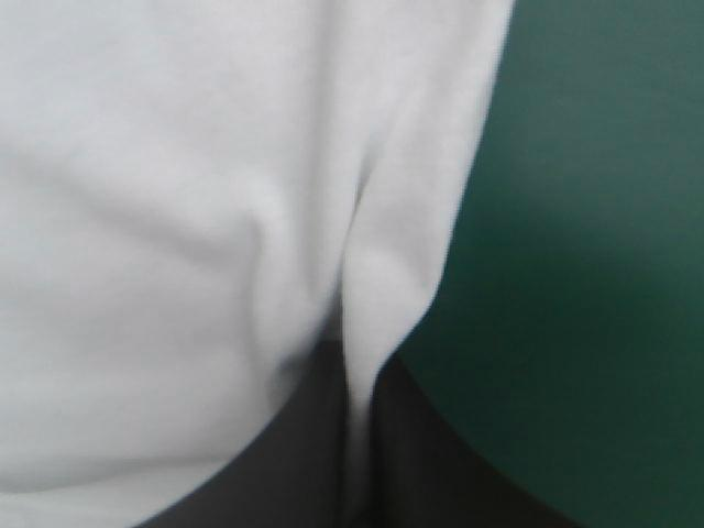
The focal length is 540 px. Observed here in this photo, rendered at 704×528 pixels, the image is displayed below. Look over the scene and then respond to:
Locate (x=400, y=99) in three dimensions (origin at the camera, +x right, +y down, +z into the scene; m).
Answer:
(0.010, -0.027, 0.104)

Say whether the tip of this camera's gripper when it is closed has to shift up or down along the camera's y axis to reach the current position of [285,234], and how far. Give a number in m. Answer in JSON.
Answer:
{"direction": "up", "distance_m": 0.033}

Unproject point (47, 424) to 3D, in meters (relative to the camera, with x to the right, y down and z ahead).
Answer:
(-0.070, 0.043, 0.127)

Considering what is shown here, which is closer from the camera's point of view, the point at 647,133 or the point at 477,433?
the point at 647,133

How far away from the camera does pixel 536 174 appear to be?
0.347 ft

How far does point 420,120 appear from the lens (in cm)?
10.5

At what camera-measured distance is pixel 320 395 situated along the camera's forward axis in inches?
3.67

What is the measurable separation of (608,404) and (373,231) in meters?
0.07

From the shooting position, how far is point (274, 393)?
122mm

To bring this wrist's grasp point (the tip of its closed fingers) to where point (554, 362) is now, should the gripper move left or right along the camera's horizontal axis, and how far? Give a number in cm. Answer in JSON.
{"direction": "right", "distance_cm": 4.3}

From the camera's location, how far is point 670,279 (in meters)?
0.11

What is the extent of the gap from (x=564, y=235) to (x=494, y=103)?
0.099 ft

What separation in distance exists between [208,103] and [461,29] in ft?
0.17

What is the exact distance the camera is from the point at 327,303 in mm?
113

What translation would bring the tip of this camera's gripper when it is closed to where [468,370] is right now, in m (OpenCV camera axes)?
(0.025, -0.002, 0.001)

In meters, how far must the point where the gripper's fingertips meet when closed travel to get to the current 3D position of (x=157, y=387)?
0.05

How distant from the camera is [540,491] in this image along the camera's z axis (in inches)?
5.15

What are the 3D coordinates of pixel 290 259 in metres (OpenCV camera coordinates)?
(-0.013, 0.004, 0.114)

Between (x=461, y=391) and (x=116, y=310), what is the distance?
80 mm

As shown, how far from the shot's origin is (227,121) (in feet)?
0.36

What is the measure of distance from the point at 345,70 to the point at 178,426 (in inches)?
3.47

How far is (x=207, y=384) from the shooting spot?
124 millimetres

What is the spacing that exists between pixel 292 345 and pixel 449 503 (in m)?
0.06
